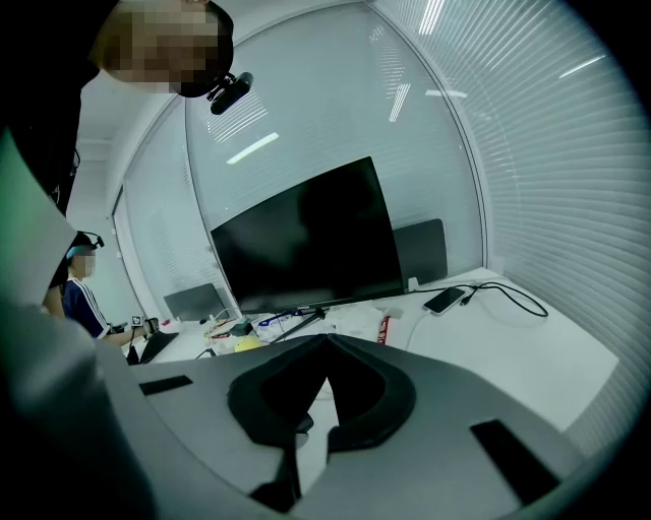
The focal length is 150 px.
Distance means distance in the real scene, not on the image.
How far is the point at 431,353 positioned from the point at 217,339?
86.1cm

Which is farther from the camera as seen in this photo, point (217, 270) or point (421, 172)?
point (217, 270)

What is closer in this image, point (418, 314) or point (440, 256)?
point (418, 314)

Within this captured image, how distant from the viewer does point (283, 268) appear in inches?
18.31

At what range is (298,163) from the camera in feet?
1.754

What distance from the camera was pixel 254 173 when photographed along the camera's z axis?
571 mm

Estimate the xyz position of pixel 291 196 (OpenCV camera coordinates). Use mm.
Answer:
(-101, -170, 402)

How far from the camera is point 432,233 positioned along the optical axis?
1.591ft

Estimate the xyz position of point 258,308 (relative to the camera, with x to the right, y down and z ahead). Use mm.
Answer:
(-263, 193, 541)

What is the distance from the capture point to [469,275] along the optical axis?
48.7cm

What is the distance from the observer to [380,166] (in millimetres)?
492

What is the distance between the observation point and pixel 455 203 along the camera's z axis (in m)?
0.472

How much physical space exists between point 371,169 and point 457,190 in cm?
40.9

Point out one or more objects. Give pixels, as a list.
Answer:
- striped sleeve [79,297]

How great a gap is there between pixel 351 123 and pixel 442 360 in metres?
0.777

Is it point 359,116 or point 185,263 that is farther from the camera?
point 185,263

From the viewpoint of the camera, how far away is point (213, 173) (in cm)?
60.1

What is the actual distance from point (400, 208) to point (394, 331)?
1.376 ft
